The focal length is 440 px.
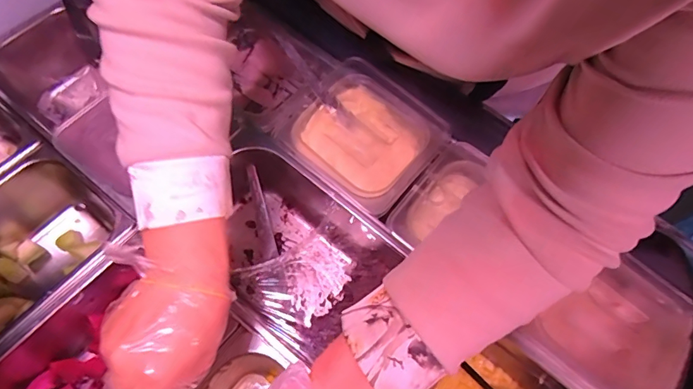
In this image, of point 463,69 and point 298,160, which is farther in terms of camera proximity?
point 298,160

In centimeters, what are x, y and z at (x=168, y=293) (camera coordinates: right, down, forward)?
(-12.3, 6.9, 30.5)

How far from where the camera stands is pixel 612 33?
230 millimetres

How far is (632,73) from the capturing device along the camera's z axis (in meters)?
0.232

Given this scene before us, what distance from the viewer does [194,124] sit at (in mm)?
329

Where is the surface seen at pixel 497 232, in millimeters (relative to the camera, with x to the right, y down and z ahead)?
(110, 27, 320)

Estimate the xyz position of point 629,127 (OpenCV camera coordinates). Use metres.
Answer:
(0.156, -0.037, 0.244)

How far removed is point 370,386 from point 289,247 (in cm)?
30.0

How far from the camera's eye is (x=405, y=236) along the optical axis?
50.1 cm

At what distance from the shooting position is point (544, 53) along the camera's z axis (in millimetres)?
291

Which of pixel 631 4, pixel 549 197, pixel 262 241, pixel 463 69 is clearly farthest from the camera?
pixel 262 241

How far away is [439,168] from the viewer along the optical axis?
1.786ft

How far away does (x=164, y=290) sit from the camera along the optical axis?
1.002 ft

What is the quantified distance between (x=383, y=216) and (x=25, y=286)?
0.451 metres

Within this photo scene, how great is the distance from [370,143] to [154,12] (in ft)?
1.095

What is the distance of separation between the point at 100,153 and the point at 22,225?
13.7 centimetres

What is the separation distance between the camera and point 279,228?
1.982ft

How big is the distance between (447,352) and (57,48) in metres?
0.695

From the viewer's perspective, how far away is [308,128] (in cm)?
59.5

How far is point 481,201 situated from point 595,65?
0.416 feet

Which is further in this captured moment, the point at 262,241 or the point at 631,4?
the point at 262,241

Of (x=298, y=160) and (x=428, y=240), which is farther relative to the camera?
(x=298, y=160)

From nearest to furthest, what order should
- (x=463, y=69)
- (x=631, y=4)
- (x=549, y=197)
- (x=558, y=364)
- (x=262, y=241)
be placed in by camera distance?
(x=631, y=4) → (x=549, y=197) → (x=463, y=69) → (x=558, y=364) → (x=262, y=241)
